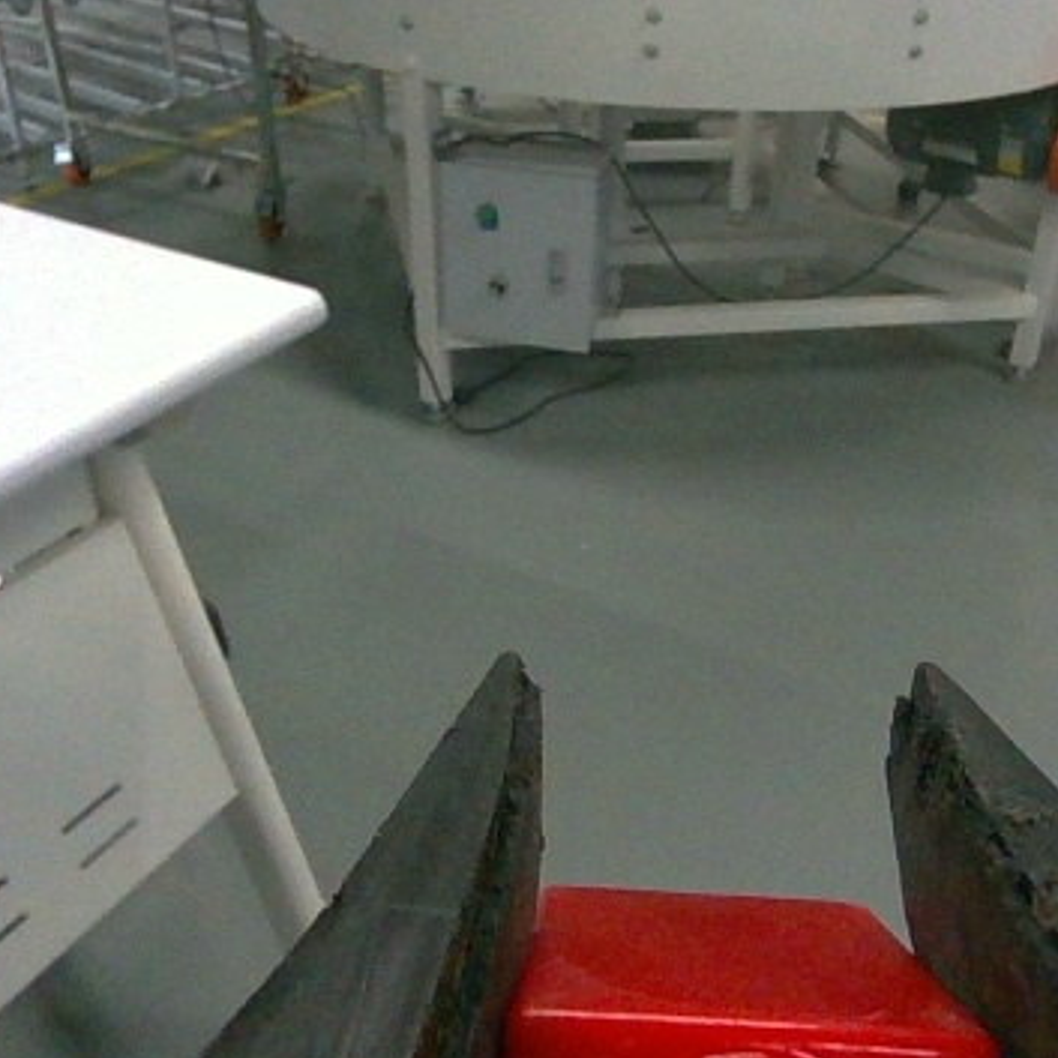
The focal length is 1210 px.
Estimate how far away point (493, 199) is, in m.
1.877
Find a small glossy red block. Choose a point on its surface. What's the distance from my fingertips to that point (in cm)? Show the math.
Where the fingertips would meet: pixel (701, 707), depth ≈ 10.1 cm
Small glossy red block: pixel (663, 1005), depth ≈ 7.7 cm
Forward = object depth - fingertip depth = 7.7 - 10.1 = -2.4 cm
Right of the fingertips ≈ -0.4 cm
Down from the fingertips ≈ 1.4 cm
Distance = √(forward² + right² + down²) = √((-2.4)² + (-0.4)² + 1.4²) = 2.8 cm
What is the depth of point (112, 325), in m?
0.745
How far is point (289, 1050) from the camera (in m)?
0.062
